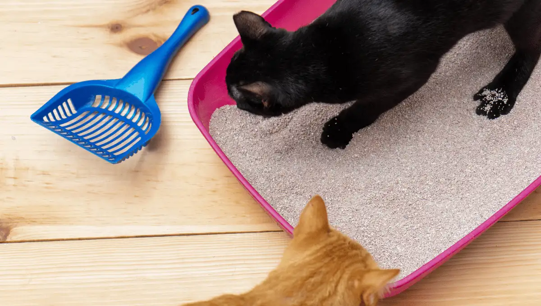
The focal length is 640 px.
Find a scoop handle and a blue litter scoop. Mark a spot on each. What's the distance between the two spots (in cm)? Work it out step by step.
Scoop handle: at (162, 56), depth ≈ 81.1 cm
Blue litter scoop: at (118, 101), depth ≈ 80.7 cm
Offset in the image plane ≈ 8.0 cm
Depth offset = 81.1 - 80.7 = 0.4 cm
Straight-line distance = sqrt(offset in the image plane^2 + depth offset^2) = sqrt(8.0^2 + 0.4^2) = 8.0 cm
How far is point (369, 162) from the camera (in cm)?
77.6
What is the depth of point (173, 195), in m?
0.785
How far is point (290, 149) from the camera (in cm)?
78.7
